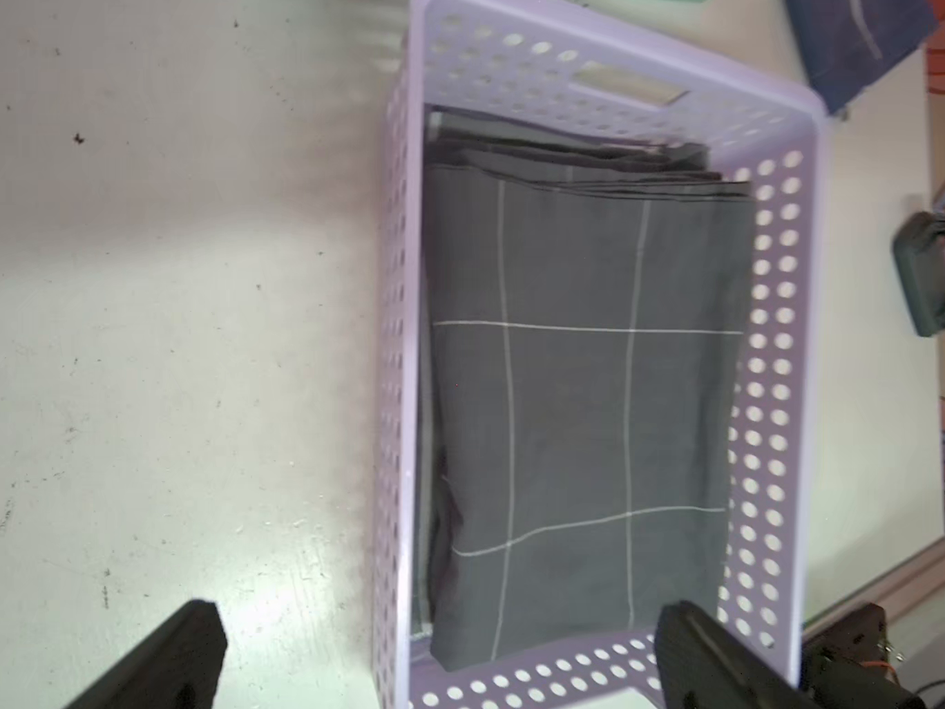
What forward distance along the gripper's axis separates the fingertips from the pillowcase near (585, 403)? Use millimetres.
Answer: 153 millimeters or so.
Tell me if the tool tip is pointed at the pillowcase near (585, 403) with no more than 40 millimeters of miss.
Answer: Nope.
